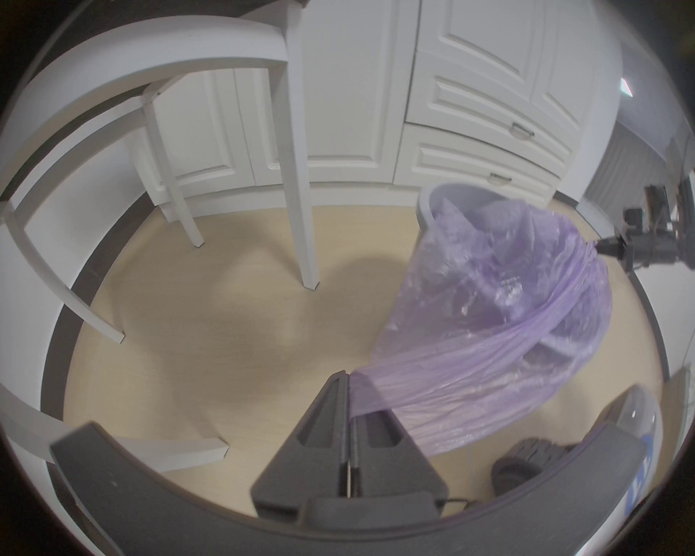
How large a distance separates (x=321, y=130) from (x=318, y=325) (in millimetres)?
453

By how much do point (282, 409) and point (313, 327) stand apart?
0.474 feet

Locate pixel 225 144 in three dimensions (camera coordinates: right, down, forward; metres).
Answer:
(-0.314, -0.349, 0.368)

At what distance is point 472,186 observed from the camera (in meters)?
0.200

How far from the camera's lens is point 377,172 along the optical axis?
19.29 inches

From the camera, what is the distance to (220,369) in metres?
0.261

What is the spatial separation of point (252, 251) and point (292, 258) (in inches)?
4.35

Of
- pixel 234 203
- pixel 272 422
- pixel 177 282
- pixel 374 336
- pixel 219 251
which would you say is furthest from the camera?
pixel 234 203

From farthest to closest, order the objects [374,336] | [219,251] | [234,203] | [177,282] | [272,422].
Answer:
[234,203] → [219,251] → [177,282] → [374,336] → [272,422]

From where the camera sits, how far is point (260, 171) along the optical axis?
44.8 centimetres

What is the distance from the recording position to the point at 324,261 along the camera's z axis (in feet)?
1.389

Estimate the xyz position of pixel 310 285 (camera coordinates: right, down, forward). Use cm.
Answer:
(-7.2, 1.3, 36.1)

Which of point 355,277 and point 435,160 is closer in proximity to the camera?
point 355,277

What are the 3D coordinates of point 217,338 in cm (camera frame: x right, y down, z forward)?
(-23.7, 11.1, 29.2)

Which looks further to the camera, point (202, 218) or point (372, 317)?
point (202, 218)

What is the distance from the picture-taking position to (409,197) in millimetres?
567

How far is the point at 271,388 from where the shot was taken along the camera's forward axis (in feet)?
0.832

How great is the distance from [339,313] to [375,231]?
26.7 centimetres

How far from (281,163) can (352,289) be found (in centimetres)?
26.0

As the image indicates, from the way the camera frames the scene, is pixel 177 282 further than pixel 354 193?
No

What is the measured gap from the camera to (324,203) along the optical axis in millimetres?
566

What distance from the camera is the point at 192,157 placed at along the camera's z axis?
36.8cm

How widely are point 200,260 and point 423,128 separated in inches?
26.60
